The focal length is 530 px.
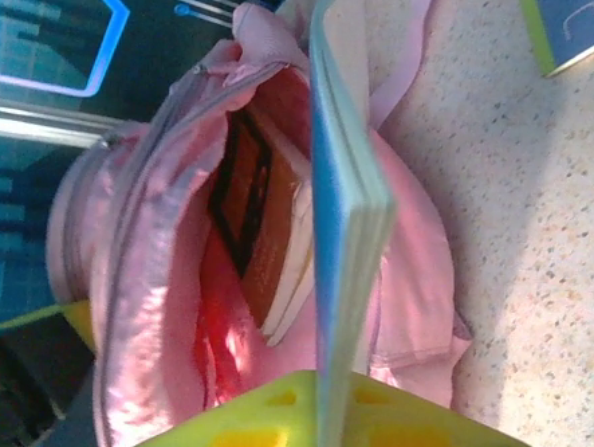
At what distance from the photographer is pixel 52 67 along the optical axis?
72.3cm

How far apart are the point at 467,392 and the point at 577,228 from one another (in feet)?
0.392

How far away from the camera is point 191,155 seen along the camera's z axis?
276mm

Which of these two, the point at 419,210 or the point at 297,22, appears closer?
the point at 419,210

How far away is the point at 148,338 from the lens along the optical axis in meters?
0.280

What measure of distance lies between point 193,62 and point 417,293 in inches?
21.26

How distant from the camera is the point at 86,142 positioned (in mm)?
847

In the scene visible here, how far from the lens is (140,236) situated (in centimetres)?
27.4

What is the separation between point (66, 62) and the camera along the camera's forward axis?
0.715 m

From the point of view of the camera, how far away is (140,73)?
746 millimetres

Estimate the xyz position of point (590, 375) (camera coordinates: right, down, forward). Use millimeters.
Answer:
(142, 73, 249)

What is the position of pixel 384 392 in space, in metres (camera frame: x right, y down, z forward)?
(0.013, 0.026, 0.081)

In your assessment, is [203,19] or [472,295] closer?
[472,295]

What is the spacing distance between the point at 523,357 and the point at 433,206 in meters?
0.100

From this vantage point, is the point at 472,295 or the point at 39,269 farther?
the point at 39,269

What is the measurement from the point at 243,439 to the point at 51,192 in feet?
2.741

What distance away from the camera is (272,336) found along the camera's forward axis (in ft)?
1.127

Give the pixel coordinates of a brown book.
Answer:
(260,212)
